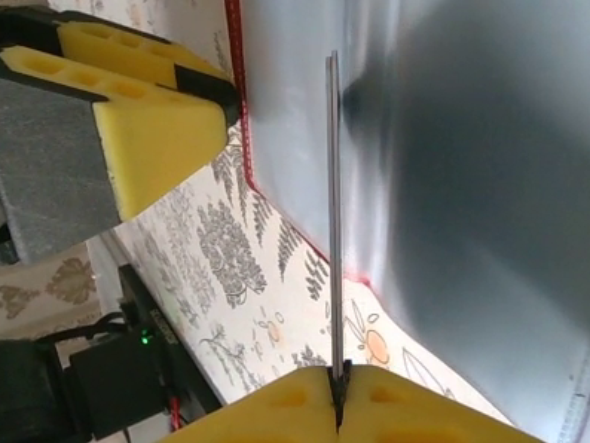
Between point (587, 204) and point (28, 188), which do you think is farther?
point (28, 188)

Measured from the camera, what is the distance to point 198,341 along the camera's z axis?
1.220 feet

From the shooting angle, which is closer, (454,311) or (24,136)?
(454,311)

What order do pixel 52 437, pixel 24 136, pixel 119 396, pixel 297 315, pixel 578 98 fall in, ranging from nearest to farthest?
pixel 578 98 → pixel 24 136 → pixel 297 315 → pixel 52 437 → pixel 119 396

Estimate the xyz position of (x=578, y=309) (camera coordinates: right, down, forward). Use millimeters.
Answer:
(50, 15, 100)

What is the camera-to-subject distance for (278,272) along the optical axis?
0.227 metres

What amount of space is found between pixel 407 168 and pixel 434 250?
0.019 m

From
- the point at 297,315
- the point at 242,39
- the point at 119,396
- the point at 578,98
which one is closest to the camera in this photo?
the point at 578,98

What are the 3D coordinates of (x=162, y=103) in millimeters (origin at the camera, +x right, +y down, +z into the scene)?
(-36, -33, 161)

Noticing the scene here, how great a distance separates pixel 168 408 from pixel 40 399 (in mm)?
89

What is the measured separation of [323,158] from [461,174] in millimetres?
51

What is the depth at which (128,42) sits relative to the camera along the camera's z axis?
0.194 metres

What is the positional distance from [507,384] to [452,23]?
0.076m

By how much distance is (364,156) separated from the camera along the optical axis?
0.465 ft

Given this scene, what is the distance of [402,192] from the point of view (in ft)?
0.439

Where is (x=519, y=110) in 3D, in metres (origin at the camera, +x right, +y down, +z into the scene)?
(0.039, -0.019, 0.098)

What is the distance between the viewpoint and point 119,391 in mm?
407

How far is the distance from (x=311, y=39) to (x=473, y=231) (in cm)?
6.4

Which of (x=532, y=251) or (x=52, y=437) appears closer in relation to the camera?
(x=532, y=251)

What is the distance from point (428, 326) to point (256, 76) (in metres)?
0.090

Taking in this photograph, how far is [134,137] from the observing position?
15.6 cm

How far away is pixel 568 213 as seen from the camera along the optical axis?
0.313ft

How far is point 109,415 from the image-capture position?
0.404 meters
